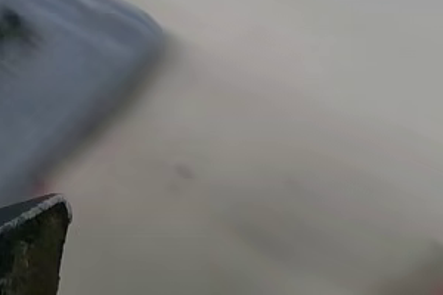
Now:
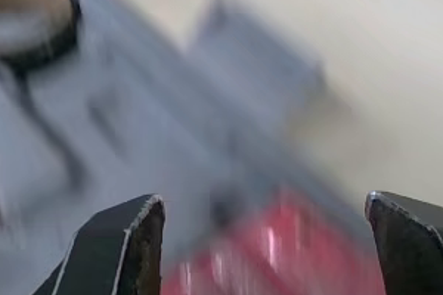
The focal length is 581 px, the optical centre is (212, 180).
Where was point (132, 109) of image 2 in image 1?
out of view
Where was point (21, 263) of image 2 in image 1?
out of view
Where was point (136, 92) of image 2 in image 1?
out of view
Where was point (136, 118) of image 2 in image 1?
out of view
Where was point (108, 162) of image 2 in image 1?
out of view
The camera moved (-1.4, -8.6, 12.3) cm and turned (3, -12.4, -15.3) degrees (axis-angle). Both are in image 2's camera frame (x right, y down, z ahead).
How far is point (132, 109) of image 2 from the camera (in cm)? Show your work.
Same point in image 1: out of view, so can't triangulate
Depth ≈ 17.2 cm
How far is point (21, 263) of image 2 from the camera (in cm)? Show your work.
Same point in image 1: out of view, so can't triangulate
Depth ≈ 14.2 cm
